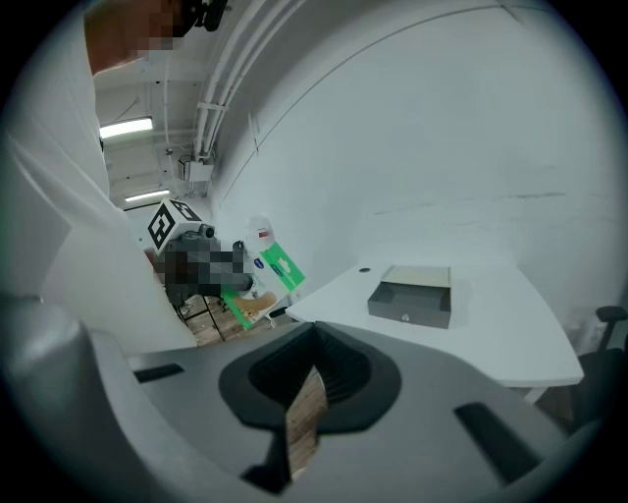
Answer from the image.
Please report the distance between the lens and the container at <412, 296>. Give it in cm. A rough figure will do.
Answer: 42
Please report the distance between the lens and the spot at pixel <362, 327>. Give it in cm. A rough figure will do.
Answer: 37
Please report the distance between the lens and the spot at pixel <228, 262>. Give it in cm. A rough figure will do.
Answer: 20
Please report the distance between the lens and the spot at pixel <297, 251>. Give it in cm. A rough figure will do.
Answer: 132
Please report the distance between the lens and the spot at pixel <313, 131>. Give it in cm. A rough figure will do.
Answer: 85
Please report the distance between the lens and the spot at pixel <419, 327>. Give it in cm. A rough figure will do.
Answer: 30
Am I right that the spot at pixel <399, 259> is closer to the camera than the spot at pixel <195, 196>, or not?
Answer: yes
